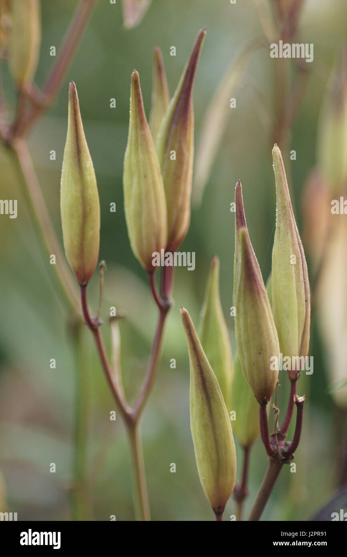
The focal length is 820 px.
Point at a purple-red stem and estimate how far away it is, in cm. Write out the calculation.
Pixel: (277, 467)
Endpoints: (251, 520), (304, 396)
Apparent span = sqrt((304 - 251)^2 + (520 - 396)^2) = 135 px
Real span ≈ 4.8 cm
Distance from the camera = focal length * real span / apparent span = 820 * 4.8 / 135 = 29.2 cm
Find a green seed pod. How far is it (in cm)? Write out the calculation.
Pixel: (288, 275)
Endpoints: (275, 145), (297, 377)
Apparent span = sqrt((297 - 275)^2 + (377 - 145)^2) = 233 px
Real span ≈ 8.1 cm
Distance from the camera = focal length * real span / apparent span = 820 * 8.1 / 233 = 28.5 cm
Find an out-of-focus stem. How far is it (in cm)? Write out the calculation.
Pixel: (243, 484)
Endpoints: (237, 520), (248, 445)
Apparent span = sqrt((248 - 237)^2 + (520 - 445)^2) = 76 px
Real span ≈ 3.1 cm
Distance from the camera = focal length * real span / apparent span = 820 * 3.1 / 76 = 33.4 cm
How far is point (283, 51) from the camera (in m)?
0.439
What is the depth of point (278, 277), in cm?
28.7
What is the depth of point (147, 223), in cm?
31.2
